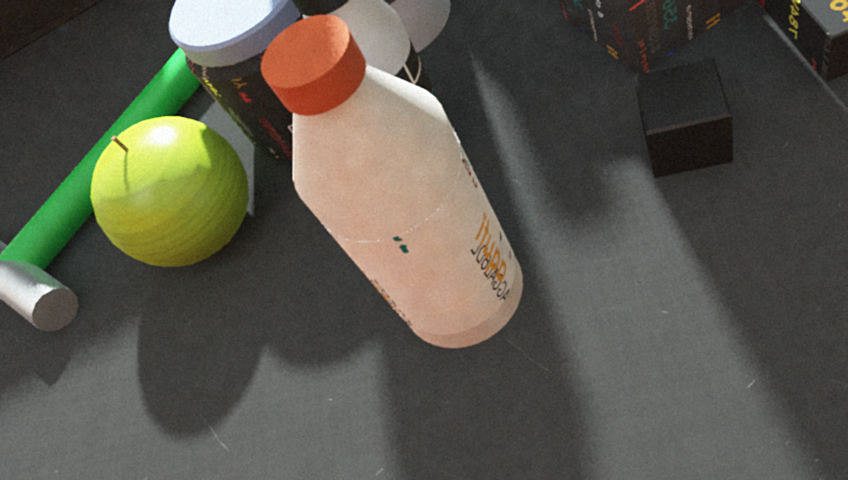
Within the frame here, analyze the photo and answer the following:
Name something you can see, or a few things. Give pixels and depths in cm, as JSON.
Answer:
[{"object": "bottle", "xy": [393, 186], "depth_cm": 24.5}]

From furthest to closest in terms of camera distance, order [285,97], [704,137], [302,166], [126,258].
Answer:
1. [126,258]
2. [704,137]
3. [302,166]
4. [285,97]

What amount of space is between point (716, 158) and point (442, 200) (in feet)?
0.48

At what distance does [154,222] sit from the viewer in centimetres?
36.8

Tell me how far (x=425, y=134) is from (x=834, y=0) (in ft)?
0.69

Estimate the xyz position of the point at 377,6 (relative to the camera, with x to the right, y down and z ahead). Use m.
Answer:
(-0.020, -0.100, 0.317)

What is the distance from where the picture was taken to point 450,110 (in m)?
0.42

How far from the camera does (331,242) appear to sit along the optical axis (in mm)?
397

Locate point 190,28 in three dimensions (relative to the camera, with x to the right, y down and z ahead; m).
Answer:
(-0.119, -0.108, 0.378)

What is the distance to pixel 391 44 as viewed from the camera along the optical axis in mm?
321

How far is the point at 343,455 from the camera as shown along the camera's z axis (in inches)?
12.98

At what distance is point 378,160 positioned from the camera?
0.24 m

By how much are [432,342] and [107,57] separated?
1.276 feet

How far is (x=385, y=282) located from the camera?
11.51 inches

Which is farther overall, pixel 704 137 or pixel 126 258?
pixel 126 258

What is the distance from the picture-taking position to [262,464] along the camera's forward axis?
341 mm

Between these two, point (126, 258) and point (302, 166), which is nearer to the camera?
point (302, 166)

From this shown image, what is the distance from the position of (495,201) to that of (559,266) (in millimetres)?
52
